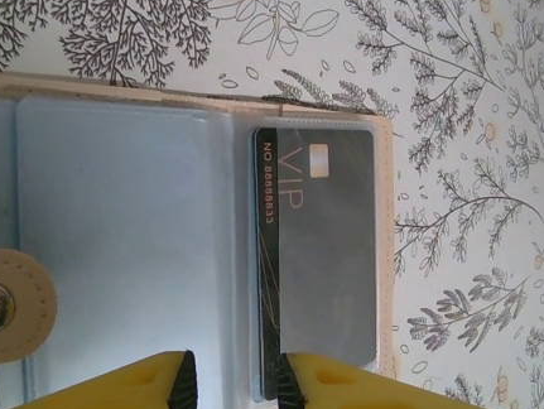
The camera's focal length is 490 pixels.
Not the pixel distance, the real one: how far is the dark grey VIP card seen at 326,243 from the card holder seen at 111,219? Answer: 7.6 cm.
From the camera, how far is the dark grey VIP card seen at 326,243? Answer: 16.9 cm.
is the point at 484,187 closer than 45 cm to the camera
Write 1 for yes and 0 for no. Answer: 1
From the viewpoint of this shot, is the card holder seen at 111,219 under 28 cm away? Write 1 for yes and 0 for no. Answer: 1
Who's farther from the camera here, the point at 424,362 or the point at 62,398? Answer: The point at 424,362.
Estimate the camera's range to the point at 342,278. Answer: 17.5 cm.
Farther one, the point at 22,320 or the point at 452,340? Answer: The point at 452,340.
